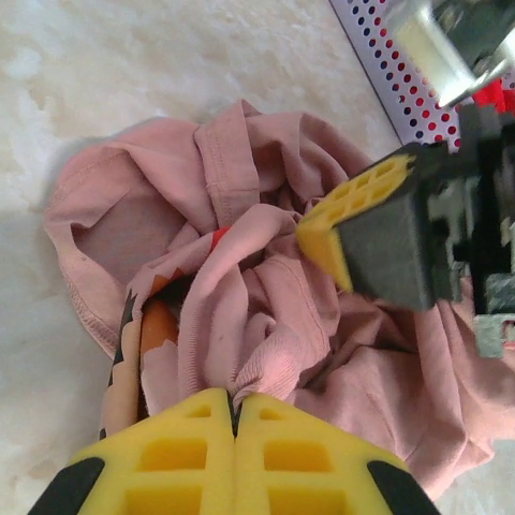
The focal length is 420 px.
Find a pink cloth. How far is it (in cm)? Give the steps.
Location: (143, 201)
Edge pixels: (123, 135), (441, 490)
Size in pixels = √((441 - 123)² + (490 - 135)²) = 477 px
Real size ≈ 24.7 cm
Distance = focal length · real size / size in pixels = 420 · 24.7 / 477 = 21.7 cm
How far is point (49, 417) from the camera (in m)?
0.181
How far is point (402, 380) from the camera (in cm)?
21.0
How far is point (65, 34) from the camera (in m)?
0.260
